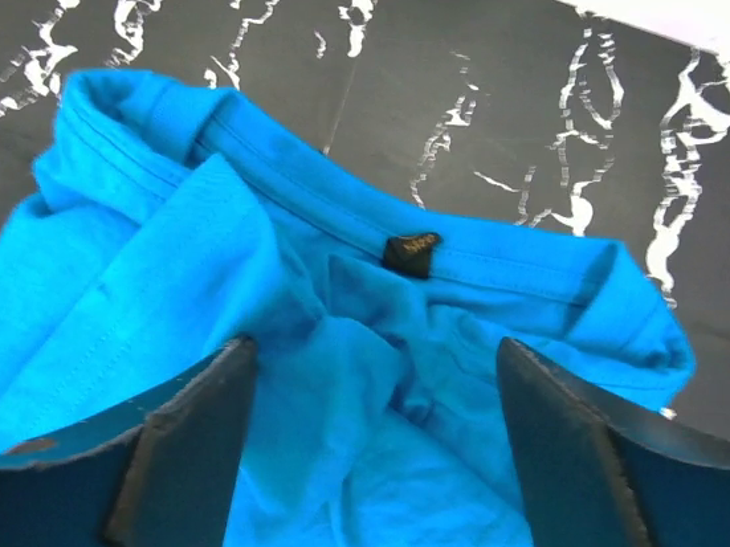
what is distance of the spot at pixel (365, 68) to the camera
Use a full sentence.
Answer: The image puts the spot at pixel (365, 68) at a depth of 181 millimeters.
Which is more close to camera, the spot at pixel (183, 432) or the spot at pixel (255, 313)? Use a full sentence.
Answer: Looking at the spot at pixel (183, 432) and the spot at pixel (255, 313), the camera sits closer to the spot at pixel (183, 432).
What is the true 3D distance from the spot at pixel (395, 458) to the spot at pixel (625, 129)? Use a full sentence.
Answer: The distance of the spot at pixel (395, 458) from the spot at pixel (625, 129) is about 141 millimeters.
What's the distance from my viewpoint to the spot at pixel (268, 396)? Use a full sentence.
Answer: The spot at pixel (268, 396) sits 143 millimeters from the camera.
Tell me the distance between the camera and the spot at pixel (395, 458). Use a full sentence.
Answer: The distance between the lens and the spot at pixel (395, 458) is 148 millimeters.
